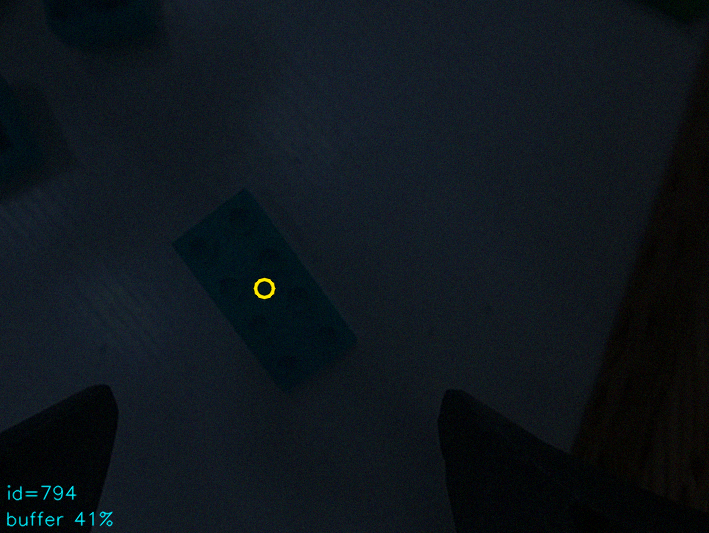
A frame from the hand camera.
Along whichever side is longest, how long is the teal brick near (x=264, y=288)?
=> 6.3 cm.
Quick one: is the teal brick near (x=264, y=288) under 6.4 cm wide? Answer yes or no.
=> Yes.
